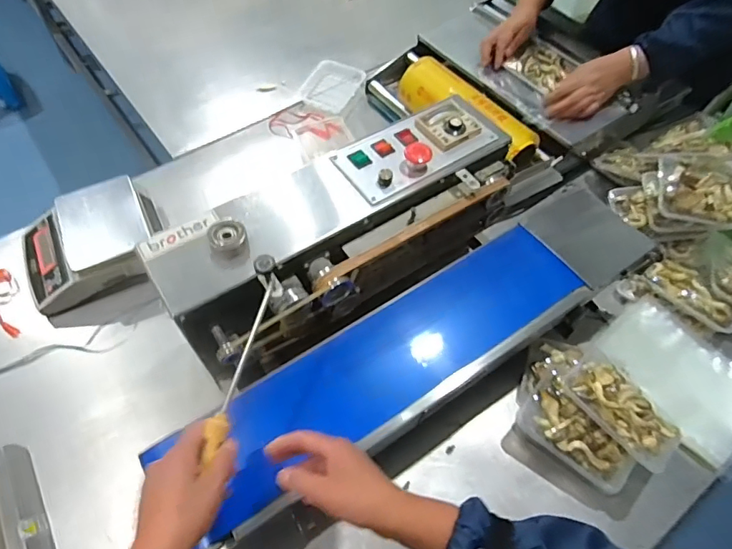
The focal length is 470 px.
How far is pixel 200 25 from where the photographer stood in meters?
1.462

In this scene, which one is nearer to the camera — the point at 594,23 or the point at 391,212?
the point at 391,212

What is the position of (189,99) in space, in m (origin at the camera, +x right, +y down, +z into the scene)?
(-0.446, -0.442, 1.174)

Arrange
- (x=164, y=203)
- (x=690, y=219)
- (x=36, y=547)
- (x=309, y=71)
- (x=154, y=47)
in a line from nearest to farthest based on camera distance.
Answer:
(x=36, y=547), (x=690, y=219), (x=164, y=203), (x=309, y=71), (x=154, y=47)

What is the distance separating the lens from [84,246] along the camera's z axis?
0.800 metres

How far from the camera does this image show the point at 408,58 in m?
1.189

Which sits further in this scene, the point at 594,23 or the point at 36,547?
the point at 594,23

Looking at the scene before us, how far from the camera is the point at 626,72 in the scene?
1.004 metres

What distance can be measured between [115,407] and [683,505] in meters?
0.892

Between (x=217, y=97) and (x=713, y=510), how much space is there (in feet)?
6.608

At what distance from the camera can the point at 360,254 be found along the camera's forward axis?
2.079 ft

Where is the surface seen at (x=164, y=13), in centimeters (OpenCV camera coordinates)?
(-64.2, -82.7, 147.8)

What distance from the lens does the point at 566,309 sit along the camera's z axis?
28.25 inches

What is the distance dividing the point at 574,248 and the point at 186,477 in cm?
68.6

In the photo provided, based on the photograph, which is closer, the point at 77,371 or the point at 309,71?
the point at 77,371

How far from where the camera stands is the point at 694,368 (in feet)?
2.635

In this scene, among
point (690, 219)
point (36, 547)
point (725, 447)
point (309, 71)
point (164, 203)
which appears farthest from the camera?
point (309, 71)

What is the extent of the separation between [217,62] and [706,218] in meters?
1.145

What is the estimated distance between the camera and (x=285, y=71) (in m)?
1.227

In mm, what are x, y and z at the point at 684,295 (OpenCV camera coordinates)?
(527, 35, 809)

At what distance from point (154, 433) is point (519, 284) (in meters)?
0.630

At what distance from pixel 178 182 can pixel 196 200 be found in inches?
2.15

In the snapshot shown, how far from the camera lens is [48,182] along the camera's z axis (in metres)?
2.118
